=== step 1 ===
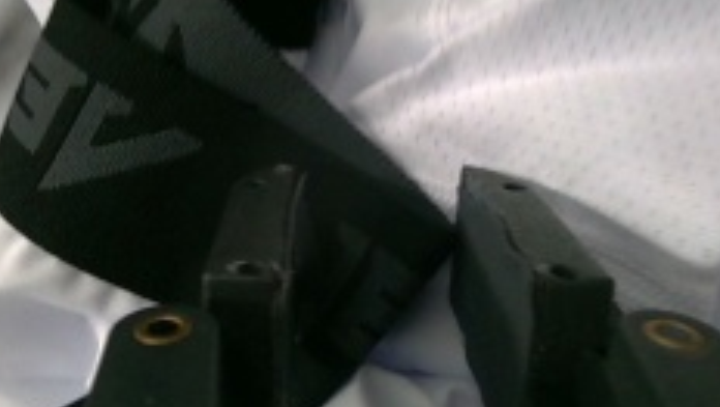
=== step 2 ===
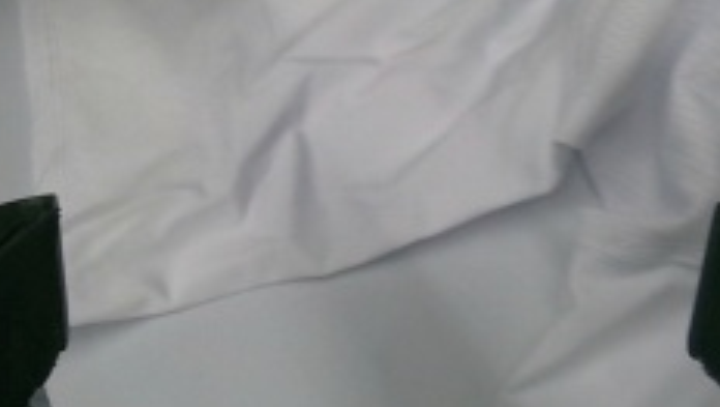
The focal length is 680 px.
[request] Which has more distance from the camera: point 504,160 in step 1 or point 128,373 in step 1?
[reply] point 504,160 in step 1
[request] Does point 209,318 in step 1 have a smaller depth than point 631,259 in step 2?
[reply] yes
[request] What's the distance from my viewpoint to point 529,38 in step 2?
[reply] ~8 in
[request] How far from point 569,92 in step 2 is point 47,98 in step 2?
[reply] ~7 in
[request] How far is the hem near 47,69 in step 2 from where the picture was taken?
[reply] ~10 in
